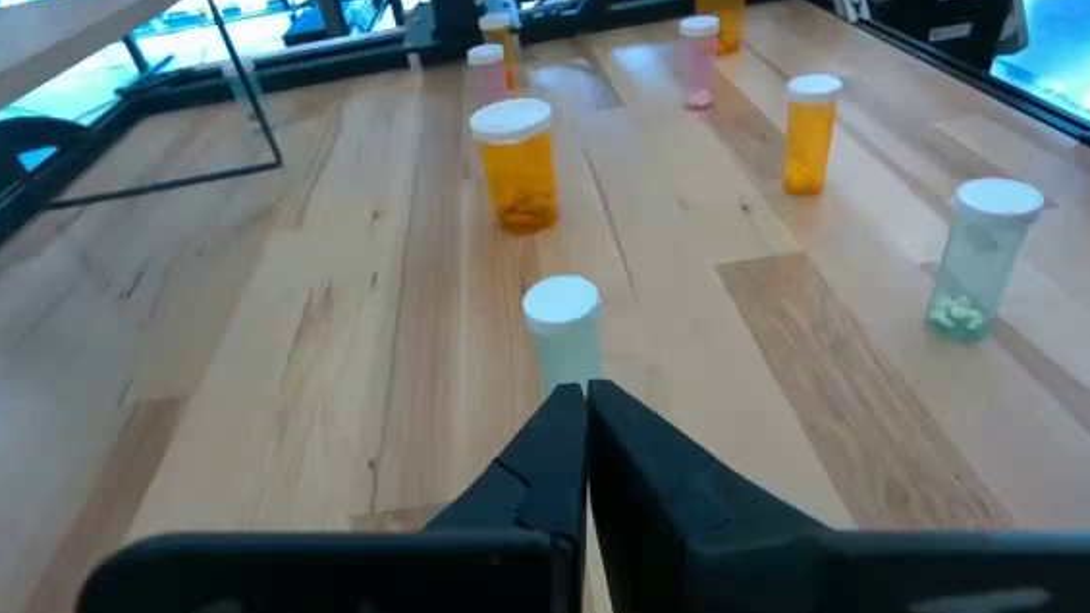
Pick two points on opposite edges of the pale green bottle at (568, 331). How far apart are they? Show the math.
Actual size ≈ 2.3 cm
Edge pixels: (535, 339), (599, 325)
Size in the image = sqrt((599 - 535)^2 + (339 - 325)^2) = 66 px
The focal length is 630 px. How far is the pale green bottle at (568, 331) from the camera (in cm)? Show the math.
Depth = focal length * actual size / size in the image = 630 * 2.3 / 66 = 22.0 cm
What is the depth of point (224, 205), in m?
0.471
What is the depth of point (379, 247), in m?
0.388
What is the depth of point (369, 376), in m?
0.296
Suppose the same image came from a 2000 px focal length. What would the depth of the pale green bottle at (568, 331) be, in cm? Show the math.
Depth = focal length * actual size / size in the image = 2000 * 2.3 / 66 = 69.7 cm
